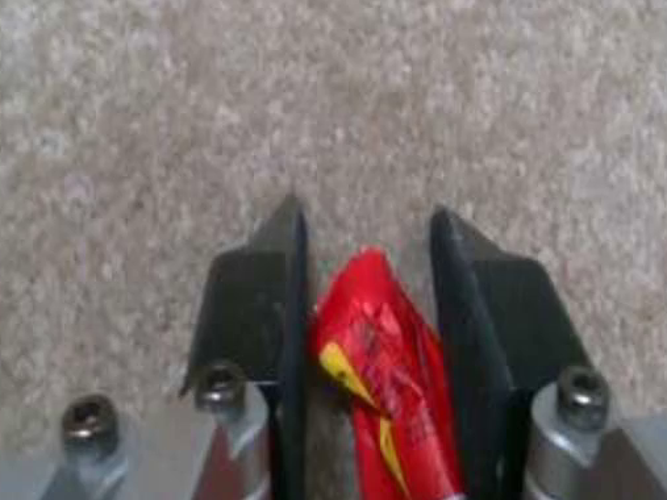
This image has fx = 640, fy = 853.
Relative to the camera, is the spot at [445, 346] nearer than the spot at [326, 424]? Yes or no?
Yes

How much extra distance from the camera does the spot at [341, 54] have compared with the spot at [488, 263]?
Approx. 0.056 meters

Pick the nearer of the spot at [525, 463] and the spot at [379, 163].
The spot at [525, 463]

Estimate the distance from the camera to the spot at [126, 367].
Approx. 0.137 meters

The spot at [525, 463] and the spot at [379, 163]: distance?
Approx. 0.080 meters

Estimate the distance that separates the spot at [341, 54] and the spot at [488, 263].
Approx. 0.073 meters

